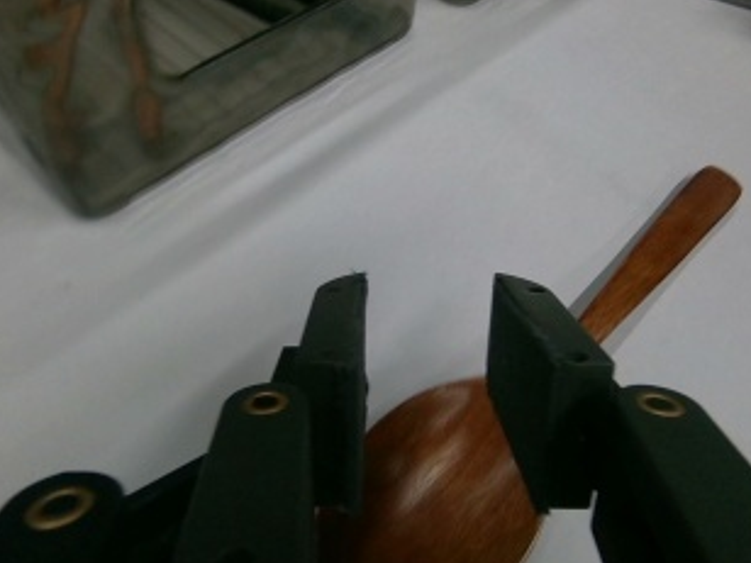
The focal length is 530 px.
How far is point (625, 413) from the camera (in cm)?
6.8
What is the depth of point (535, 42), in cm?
22.2
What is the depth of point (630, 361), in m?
0.151
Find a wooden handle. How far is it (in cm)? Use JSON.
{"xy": [703, 201], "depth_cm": 17.5}
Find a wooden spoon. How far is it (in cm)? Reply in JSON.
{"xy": [449, 522], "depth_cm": 10.7}
